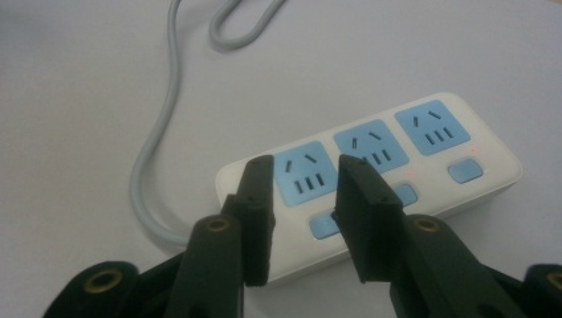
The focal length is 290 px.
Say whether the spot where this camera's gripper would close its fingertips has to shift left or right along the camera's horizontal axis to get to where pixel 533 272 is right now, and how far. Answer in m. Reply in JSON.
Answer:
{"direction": "right", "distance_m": 0.042}

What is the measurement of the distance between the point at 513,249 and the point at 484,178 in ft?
0.162

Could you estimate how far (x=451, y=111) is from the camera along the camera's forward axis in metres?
0.179

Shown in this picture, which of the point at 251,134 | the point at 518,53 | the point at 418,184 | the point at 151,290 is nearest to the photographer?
the point at 151,290

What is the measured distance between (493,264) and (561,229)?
0.160 ft

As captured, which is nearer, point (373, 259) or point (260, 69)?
point (373, 259)

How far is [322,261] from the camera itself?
0.144 metres

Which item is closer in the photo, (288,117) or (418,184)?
(418,184)

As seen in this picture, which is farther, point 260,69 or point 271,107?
point 260,69

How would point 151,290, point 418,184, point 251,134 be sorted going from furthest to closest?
point 251,134
point 418,184
point 151,290

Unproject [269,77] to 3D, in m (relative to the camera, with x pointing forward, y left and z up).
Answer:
(0.244, 0.009, 0.069)

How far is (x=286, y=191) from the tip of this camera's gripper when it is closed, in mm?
49

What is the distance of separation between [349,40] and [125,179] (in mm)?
219

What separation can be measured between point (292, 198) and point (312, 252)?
0.030m

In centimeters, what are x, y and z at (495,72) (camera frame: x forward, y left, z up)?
(23.3, -17.5, 7.1)

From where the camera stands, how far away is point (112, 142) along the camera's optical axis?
220 mm

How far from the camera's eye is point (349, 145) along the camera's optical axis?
0.563 feet

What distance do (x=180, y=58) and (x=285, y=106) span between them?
11.2 centimetres

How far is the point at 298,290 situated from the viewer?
162mm

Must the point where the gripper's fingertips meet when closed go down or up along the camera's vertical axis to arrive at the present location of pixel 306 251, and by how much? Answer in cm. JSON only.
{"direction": "down", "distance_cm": 4.0}

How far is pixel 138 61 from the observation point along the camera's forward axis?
263mm

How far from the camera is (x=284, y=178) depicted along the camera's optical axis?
164mm

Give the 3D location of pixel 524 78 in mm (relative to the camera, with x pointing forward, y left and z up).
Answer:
(227, -194, 64)

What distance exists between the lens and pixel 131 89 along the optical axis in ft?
0.809

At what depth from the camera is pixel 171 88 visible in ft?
0.778

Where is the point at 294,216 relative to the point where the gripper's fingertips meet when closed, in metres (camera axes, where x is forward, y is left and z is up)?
(0.040, 0.001, -0.024)

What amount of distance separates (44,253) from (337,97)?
0.747 feet
